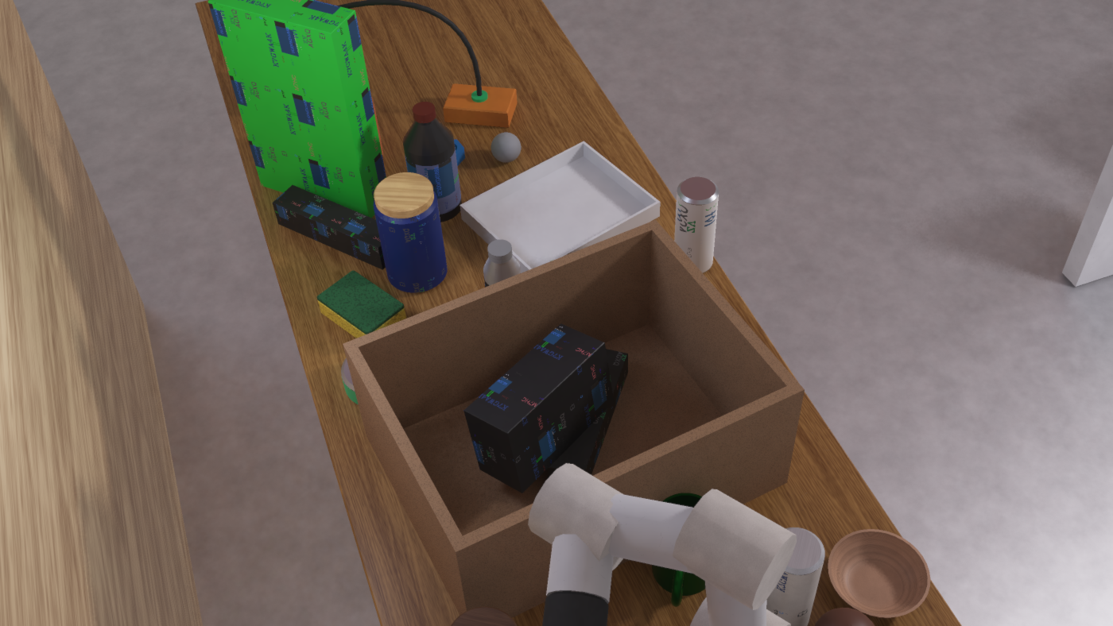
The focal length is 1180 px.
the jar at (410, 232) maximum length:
0.16 m
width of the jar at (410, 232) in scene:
0.08 m
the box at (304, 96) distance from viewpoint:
1.56 m
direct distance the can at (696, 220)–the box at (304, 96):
0.54 m
